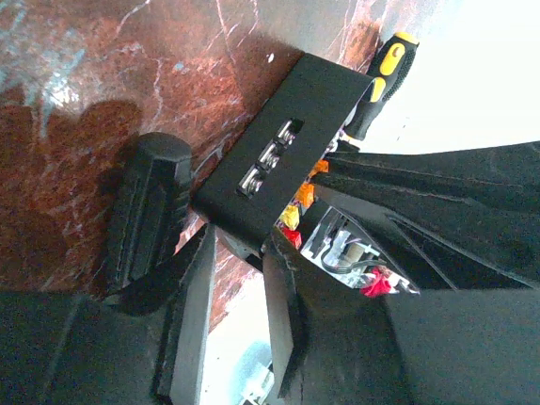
Operator: In gripper-forward terms, how far away is the yellow-and-black screwdriver from the tips? Answer in centimeters.
Robot: 14.5 cm
Operator: How far to the side of the end effector does the yellow-and-black screwdriver lie? Answer in centimeters.
Robot: right by 11.3 cm
